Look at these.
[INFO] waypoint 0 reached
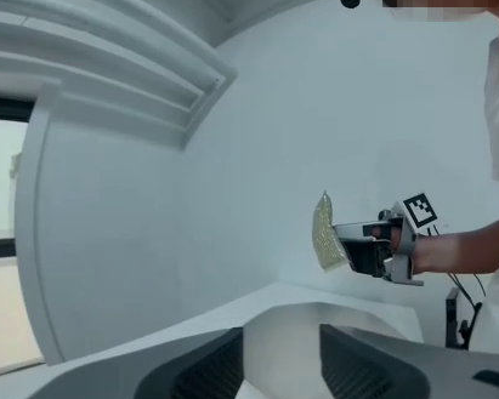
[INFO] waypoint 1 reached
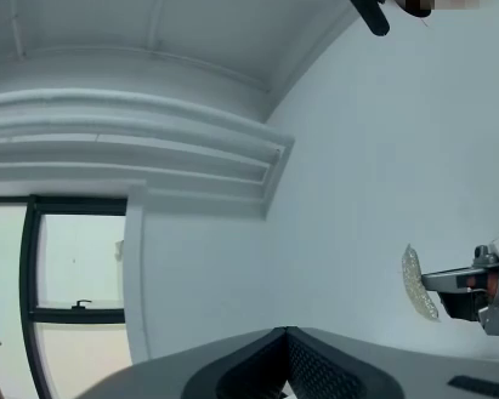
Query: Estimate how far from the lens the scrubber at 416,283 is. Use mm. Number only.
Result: 177
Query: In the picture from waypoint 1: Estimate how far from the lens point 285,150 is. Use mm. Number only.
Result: 1372
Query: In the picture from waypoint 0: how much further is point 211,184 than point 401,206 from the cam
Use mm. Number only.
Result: 936
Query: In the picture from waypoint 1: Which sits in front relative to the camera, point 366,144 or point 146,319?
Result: point 366,144
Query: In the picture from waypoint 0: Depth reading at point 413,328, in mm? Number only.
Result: 300
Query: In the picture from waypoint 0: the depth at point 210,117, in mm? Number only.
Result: 1276
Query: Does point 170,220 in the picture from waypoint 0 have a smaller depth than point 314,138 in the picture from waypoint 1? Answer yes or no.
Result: No
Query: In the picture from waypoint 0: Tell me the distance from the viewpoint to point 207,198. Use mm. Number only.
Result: 1184
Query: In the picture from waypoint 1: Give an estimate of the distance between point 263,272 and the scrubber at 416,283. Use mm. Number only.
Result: 1267
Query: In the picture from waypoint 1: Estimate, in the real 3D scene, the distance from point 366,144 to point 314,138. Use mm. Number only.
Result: 378
